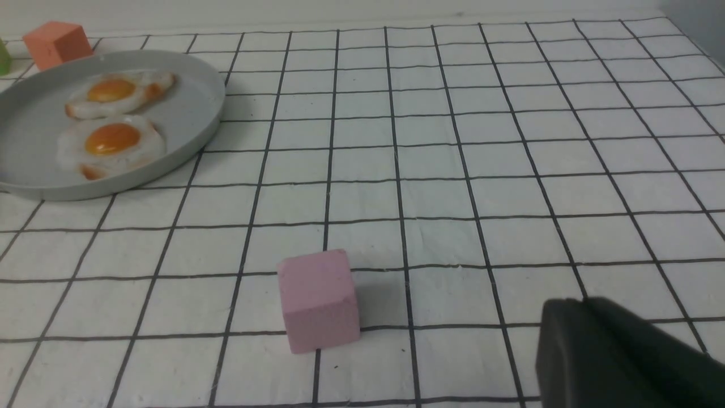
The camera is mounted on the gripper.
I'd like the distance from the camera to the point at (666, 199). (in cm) The range from the camera to the point at (666, 199) is 33.0cm.
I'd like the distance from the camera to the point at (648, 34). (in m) Relative to the camera, the point at (648, 34) sits at a depth of 0.502m.
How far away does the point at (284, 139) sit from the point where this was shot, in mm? The point at (284, 139) is at a depth of 391mm.
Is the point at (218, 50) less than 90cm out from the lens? Yes
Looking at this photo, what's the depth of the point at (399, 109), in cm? The camera sees the point at (399, 109) at a depth of 41.8cm.
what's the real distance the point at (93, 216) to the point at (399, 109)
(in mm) Taking depth into account, the point at (93, 216) and the point at (399, 109) are 236mm apart.
